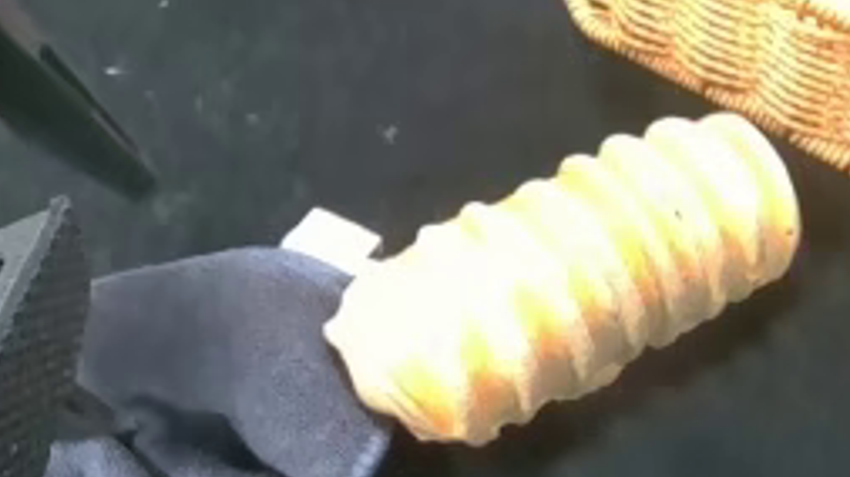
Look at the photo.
Lengthwise, the spiral bread roll at <492, 324> comes in at around 13.7 cm.
The real-world distance between the spiral bread roll at <492, 324> and the cloth at <230, 445> is approximately 8.1 cm.
Side to side, the width of the spiral bread roll at <492, 324> is about 5.8 cm.
